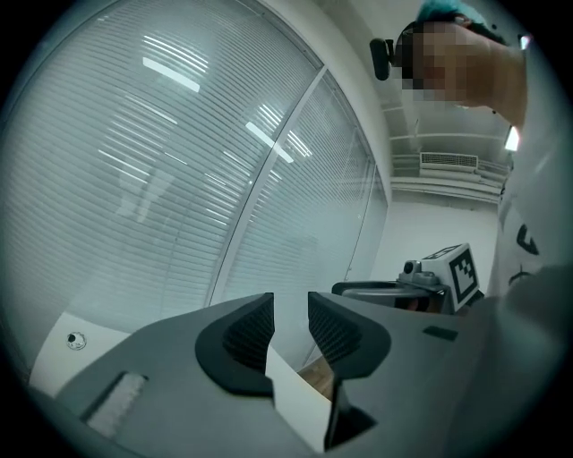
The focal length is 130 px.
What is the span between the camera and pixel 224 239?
0.429 m

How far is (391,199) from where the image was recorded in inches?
86.92

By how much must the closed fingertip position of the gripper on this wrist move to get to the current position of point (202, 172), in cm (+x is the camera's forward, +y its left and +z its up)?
(23.6, 25.9, 22.1)

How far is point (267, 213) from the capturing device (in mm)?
526

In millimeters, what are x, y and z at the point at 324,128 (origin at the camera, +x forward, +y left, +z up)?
(684, -222, 600)

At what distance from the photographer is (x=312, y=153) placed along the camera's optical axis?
64.7 cm

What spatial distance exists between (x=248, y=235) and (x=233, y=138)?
1.130 feet

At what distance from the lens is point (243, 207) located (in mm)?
435

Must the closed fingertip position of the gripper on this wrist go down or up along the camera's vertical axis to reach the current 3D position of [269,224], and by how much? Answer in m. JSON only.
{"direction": "up", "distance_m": 0.068}

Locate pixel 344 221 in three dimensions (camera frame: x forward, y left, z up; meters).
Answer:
(0.972, -0.428, 0.054)

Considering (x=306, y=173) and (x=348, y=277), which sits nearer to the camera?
(x=306, y=173)

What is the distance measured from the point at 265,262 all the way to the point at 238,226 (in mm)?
209

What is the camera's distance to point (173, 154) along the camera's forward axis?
278 mm

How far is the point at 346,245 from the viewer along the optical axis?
42.32 inches

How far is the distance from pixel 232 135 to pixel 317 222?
1.900 ft

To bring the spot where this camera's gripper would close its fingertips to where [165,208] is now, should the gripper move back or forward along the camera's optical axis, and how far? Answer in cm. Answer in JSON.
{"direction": "forward", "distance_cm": 18.5}

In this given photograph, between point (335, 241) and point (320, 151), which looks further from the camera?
point (335, 241)

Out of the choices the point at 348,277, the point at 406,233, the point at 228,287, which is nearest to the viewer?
the point at 228,287

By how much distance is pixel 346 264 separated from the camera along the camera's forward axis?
1143 mm

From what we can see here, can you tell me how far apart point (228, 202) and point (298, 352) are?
1.256 m

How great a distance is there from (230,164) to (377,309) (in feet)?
1.581

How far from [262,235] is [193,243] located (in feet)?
0.823

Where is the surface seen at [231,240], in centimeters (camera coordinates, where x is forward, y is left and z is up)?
(42.0, 18.2, -3.8)

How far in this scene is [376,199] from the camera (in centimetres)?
153.9

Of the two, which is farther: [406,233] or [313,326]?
[406,233]

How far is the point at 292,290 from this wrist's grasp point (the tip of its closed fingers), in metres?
0.654

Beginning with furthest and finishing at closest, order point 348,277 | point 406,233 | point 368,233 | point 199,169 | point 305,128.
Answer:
1. point 406,233
2. point 368,233
3. point 348,277
4. point 305,128
5. point 199,169
